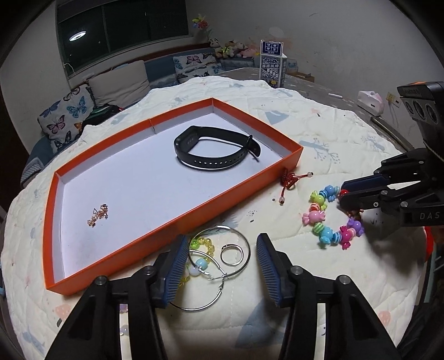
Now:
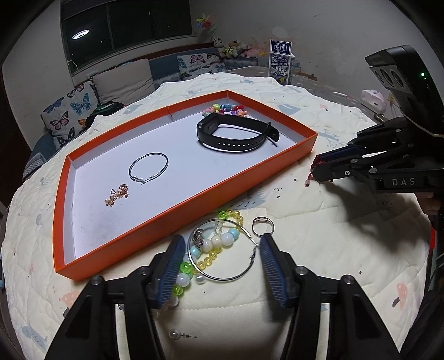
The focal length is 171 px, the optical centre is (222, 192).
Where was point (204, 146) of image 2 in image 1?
[182, 163]
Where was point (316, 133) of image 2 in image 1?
[302, 147]
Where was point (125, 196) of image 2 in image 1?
[105, 217]
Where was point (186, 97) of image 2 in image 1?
[171, 106]
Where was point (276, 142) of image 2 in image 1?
[258, 156]
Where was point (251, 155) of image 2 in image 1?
[229, 173]
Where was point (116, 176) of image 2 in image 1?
[98, 195]
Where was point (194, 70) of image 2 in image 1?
[190, 71]
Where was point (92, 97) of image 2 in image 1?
[88, 100]
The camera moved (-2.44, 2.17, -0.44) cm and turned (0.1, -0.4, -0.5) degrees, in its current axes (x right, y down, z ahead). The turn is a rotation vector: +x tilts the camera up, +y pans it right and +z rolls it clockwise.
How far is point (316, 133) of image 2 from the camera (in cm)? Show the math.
Match in image 1: (302, 147)
Lens distortion: too large to triangulate
Depth ≈ 17.0 cm
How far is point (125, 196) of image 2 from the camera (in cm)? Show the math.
Match in image 1: (105, 217)
Lens distortion: too large to triangulate
Depth ≈ 15.8 cm
